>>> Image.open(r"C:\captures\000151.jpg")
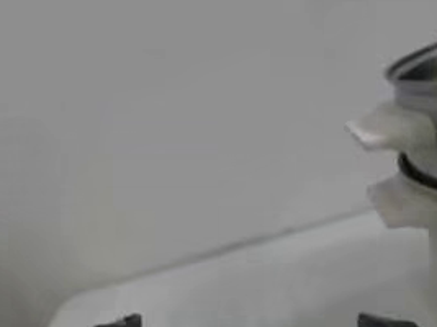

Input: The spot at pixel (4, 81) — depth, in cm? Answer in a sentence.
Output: The distance between the lens and the spot at pixel (4, 81) is 69.4 cm.
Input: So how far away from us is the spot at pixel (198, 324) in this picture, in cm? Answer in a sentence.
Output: Relative to the camera, the spot at pixel (198, 324) sits at a depth of 57.7 cm.
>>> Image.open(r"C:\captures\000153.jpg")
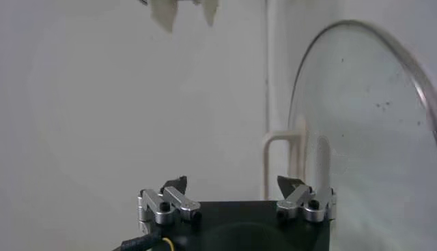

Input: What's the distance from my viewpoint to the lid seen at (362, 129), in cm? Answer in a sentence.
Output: From where the picture was taken, the lid seen at (362, 129) is about 18.3 cm away.
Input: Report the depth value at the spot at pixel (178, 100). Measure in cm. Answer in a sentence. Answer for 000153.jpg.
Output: From the lens, the spot at pixel (178, 100) is about 62.8 cm away.
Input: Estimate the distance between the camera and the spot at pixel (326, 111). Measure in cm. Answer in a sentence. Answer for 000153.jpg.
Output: From the look of it, the spot at pixel (326, 111) is 24.6 cm from the camera.
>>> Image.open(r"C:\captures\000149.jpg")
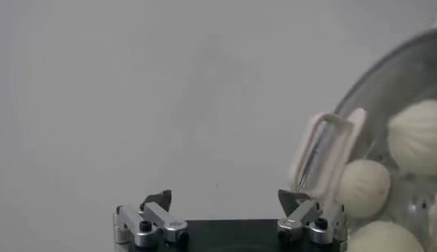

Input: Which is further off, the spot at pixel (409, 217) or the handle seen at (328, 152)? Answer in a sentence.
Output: For the spot at pixel (409, 217) versus the handle seen at (328, 152), the deeper object is the handle seen at (328, 152).
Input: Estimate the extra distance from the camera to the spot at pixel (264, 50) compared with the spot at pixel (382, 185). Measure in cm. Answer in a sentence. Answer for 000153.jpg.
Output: The depth gap between the spot at pixel (382, 185) and the farther spot at pixel (264, 50) is 44.3 cm.
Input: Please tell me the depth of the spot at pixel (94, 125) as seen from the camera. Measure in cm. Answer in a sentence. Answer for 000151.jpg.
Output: From the look of it, the spot at pixel (94, 125) is 71.1 cm from the camera.
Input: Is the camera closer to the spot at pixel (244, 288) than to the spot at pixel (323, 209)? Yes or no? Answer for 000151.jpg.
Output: yes
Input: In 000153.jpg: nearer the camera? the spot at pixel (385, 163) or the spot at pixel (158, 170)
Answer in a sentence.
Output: In the depth comparison of the spot at pixel (385, 163) and the spot at pixel (158, 170), the closer one is the spot at pixel (385, 163).
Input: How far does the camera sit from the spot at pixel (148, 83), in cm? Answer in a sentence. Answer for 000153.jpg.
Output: The spot at pixel (148, 83) sits 62.6 cm from the camera.
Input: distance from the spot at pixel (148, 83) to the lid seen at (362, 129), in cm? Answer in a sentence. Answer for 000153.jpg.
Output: The actual distance between the spot at pixel (148, 83) and the lid seen at (362, 129) is close to 55.9 cm.
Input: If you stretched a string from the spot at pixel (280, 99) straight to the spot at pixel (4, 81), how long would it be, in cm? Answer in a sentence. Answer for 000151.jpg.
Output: The spot at pixel (280, 99) and the spot at pixel (4, 81) sit about 35.6 cm from each other.
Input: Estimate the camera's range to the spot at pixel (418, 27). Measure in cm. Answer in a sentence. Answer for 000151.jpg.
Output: Along the camera's viewing axis, the spot at pixel (418, 27) is 69.6 cm out.
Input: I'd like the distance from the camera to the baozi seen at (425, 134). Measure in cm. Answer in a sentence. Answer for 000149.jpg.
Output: The baozi seen at (425, 134) is at a depth of 26.5 cm.
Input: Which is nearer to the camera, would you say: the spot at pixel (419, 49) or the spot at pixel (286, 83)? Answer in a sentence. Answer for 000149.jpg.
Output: Between the spot at pixel (419, 49) and the spot at pixel (286, 83), the lens is nearest to the spot at pixel (419, 49).
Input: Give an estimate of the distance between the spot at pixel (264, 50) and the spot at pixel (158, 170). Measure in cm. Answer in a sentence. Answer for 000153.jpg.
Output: Measured in 3D, the distance from the spot at pixel (264, 50) to the spot at pixel (158, 170) is 44.8 cm.
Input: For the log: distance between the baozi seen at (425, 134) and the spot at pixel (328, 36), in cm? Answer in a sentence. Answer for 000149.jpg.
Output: The distance of the baozi seen at (425, 134) from the spot at pixel (328, 36) is about 43.7 cm.
